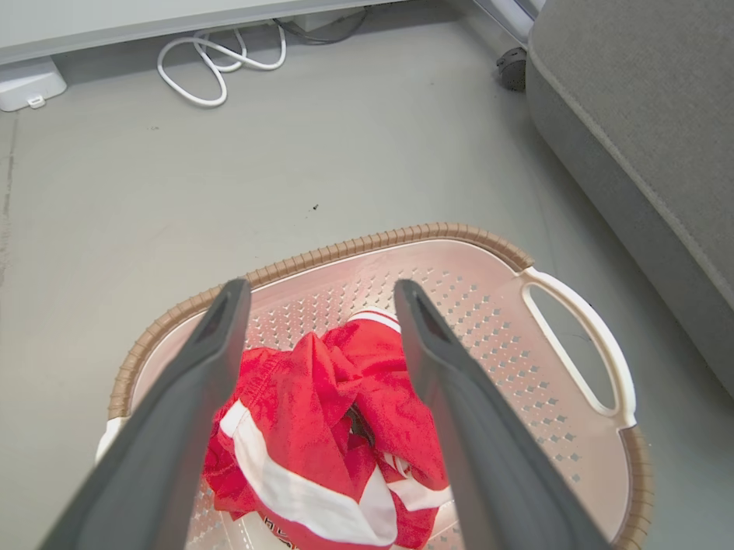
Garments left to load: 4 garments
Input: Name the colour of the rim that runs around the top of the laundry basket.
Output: The rim of the basket is brown.
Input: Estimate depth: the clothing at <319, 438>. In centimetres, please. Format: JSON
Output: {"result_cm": 20.5}
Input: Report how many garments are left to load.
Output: 4 garments
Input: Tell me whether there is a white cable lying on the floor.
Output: Yes, a white cable is lying on the floor.
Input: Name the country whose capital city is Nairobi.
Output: Nairobi is the capital of Kenya.
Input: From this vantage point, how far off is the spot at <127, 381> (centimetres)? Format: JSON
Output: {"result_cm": 20.0}
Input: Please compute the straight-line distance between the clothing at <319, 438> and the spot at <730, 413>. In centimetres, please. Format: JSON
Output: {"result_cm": 46.3}
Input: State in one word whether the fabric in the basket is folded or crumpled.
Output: Crumpled
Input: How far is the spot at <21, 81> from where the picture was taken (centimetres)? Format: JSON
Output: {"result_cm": 43.9}
